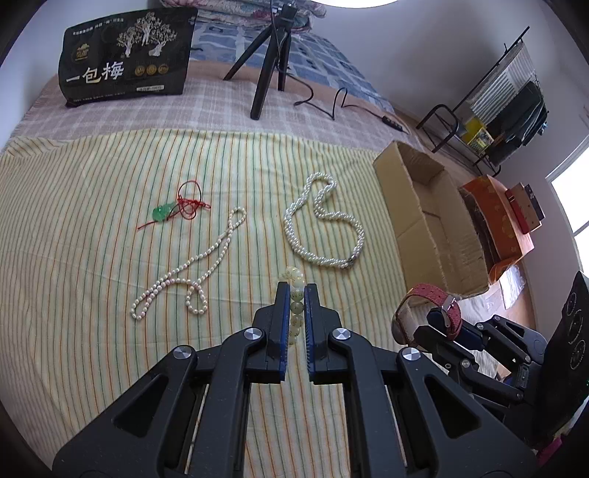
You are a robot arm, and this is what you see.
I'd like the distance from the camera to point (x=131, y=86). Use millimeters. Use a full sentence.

From where the picture was taken, point (x=131, y=86) is about 225 millimeters away.

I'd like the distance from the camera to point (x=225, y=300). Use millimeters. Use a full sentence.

From where the picture was taken, point (x=225, y=300) is about 182 millimeters away.

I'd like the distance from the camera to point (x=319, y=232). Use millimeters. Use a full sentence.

From where the picture was taken, point (x=319, y=232) is about 256 millimeters away.

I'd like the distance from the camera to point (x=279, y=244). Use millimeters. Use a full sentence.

From where the picture was taken, point (x=279, y=244) is about 227 millimeters away.

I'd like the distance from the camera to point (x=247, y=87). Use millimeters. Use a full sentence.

From where the picture was taken, point (x=247, y=87) is about 355 millimeters away.

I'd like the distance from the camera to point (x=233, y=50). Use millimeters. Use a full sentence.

From where the picture was taken, point (x=233, y=50) is about 472 millimeters away.

